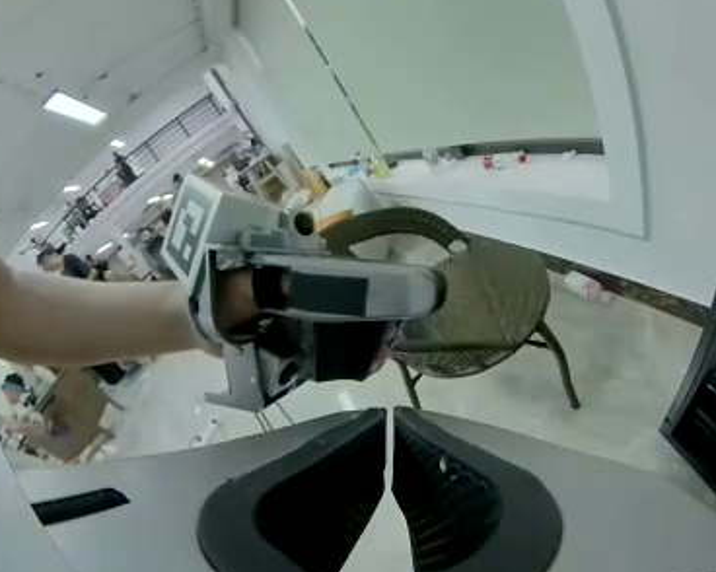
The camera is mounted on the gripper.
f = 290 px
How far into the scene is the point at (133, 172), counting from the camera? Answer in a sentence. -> In camera coordinates, the point at (133, 172) has a depth of 3.63 metres.
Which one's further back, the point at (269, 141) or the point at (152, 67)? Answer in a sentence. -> Ranking the point at (269, 141) and the point at (152, 67) by depth, the farther comes out as the point at (269, 141).
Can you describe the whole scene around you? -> A bare arm reaches in from the left, its hand in a grey handheld device with a black-and-white square marker on it. Behind it is a brownish chair on a pale, shiny floor, next to a white wall with a large pale green panel and a ledge holding bottles and other small items. On the left, the view opens into a large, cluttered indoor space with people, ceiling lights and a railing.
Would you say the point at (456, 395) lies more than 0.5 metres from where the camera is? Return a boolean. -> true
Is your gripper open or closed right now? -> Closed, or very nearly so.
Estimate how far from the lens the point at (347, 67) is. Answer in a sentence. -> The distance from the camera to the point at (347, 67) is 1.51 metres.
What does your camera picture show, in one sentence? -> It shows a person's arm holding a grey device with a square marker in front of a brownish chair, in a large, bright indoor space seen at a tilt.
